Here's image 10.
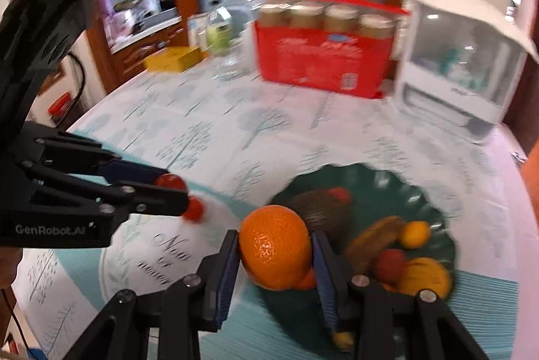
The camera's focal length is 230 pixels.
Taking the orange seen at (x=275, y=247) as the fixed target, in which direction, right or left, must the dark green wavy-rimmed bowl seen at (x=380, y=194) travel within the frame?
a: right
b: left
b
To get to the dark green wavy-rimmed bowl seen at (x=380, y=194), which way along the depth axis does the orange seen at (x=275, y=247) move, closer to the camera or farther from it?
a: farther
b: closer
a
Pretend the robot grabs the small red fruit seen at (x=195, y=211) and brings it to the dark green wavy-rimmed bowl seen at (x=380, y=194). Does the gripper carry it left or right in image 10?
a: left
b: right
b
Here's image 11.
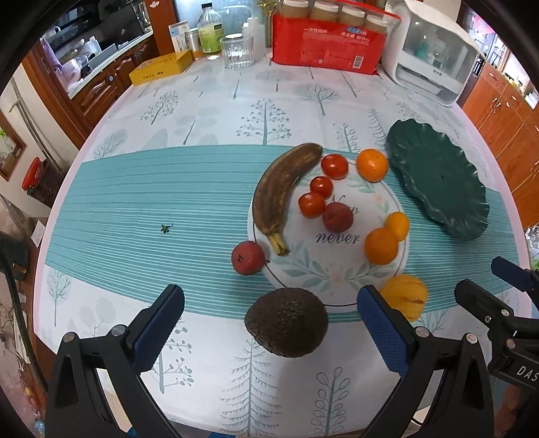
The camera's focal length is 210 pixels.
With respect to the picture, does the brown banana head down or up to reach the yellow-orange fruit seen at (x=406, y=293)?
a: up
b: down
b
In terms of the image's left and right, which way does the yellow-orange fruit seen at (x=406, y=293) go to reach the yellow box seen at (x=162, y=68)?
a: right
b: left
b
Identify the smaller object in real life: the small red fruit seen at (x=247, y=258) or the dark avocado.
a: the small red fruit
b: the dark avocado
a
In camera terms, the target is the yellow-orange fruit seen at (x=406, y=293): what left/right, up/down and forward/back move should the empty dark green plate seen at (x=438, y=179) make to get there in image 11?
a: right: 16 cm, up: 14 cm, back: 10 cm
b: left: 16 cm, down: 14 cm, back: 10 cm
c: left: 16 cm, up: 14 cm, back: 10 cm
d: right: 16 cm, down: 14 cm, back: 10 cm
b
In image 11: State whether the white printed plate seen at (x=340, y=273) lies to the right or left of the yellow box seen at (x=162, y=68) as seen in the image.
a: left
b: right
b
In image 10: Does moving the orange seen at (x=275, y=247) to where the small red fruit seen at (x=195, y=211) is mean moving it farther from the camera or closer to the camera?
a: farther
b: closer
a
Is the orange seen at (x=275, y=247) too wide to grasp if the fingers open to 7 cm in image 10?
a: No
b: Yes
a
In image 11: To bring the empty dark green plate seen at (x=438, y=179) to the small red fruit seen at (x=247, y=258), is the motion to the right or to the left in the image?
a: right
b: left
b
